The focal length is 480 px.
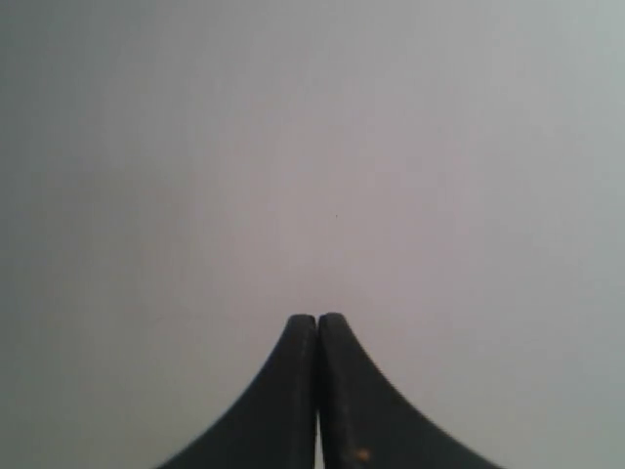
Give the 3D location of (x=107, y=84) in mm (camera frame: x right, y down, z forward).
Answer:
(-160, -103, 382)

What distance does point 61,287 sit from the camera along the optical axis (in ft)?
1.24

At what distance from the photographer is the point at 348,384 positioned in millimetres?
83

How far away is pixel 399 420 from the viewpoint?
7.3 cm

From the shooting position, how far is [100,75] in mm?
382

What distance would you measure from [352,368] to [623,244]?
40.2 cm

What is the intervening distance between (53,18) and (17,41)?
0.108 feet

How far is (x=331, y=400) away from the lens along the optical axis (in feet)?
0.27

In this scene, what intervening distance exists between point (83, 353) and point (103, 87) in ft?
0.68

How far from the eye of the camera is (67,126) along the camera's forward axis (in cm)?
37.9

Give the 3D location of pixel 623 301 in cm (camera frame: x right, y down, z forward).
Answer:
(25.9, 7.2, 40.3)

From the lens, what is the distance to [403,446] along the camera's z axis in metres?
0.07

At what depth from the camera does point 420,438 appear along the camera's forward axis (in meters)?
0.07

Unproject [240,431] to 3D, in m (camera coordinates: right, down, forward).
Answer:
(-0.010, 0.031, 0.069)

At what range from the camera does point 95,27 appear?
382 millimetres
